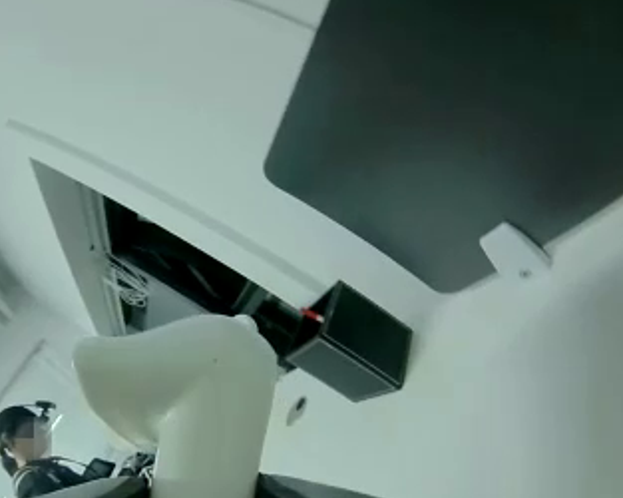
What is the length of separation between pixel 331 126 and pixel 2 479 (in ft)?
10.228

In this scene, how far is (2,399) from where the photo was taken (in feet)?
4.578

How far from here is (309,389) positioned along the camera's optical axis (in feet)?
1.708

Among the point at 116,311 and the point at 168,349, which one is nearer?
the point at 168,349

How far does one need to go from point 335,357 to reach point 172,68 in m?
0.530

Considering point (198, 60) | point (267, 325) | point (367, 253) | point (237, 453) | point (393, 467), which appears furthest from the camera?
point (267, 325)

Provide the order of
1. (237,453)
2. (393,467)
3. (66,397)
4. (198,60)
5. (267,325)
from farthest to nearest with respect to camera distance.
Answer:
1. (66,397)
2. (267,325)
3. (198,60)
4. (393,467)
5. (237,453)

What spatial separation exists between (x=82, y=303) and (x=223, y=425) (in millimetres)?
1879

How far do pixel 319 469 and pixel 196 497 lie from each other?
0.338 meters

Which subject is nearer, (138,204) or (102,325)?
(138,204)

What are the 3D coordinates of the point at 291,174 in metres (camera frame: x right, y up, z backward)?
(-0.016, 0.068, -0.282)

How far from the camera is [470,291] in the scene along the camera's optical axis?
1.068 ft

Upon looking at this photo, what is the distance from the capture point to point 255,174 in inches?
23.20

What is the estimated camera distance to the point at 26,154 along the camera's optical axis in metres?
0.673

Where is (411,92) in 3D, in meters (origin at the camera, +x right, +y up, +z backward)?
(0.070, 0.104, -0.208)

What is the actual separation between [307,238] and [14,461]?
3.763 feet

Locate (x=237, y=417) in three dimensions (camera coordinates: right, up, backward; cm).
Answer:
(-2.0, -5.2, -8.2)

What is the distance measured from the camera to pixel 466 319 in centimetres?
30.6

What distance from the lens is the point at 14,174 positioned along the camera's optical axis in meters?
0.762

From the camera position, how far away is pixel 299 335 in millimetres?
388

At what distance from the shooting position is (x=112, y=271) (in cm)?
139.6

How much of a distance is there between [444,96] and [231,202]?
0.517 m
